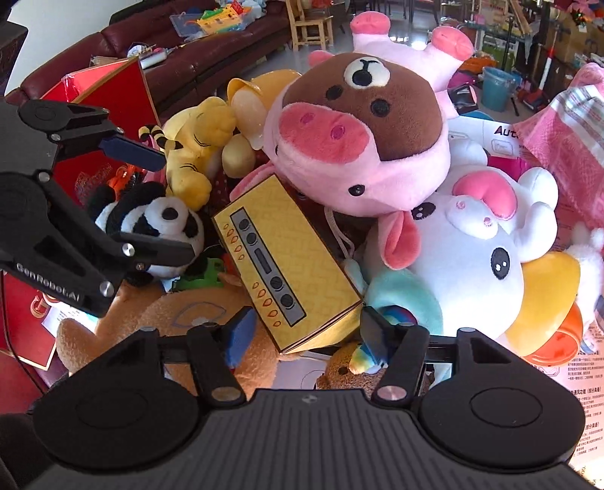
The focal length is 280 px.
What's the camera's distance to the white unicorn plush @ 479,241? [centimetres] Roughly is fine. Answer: That's 16 centimetres.
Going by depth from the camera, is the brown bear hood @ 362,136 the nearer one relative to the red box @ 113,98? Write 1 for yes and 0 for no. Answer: 1
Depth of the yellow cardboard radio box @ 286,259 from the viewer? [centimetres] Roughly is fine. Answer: The yellow cardboard radio box @ 286,259 sits about 15 centimetres away.
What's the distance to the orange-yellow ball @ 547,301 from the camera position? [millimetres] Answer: Approximately 155 millimetres.
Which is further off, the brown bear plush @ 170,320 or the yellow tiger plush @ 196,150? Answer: The yellow tiger plush sits farther back.
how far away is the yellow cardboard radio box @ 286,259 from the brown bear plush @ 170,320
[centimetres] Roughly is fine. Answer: Estimated: 9 centimetres.
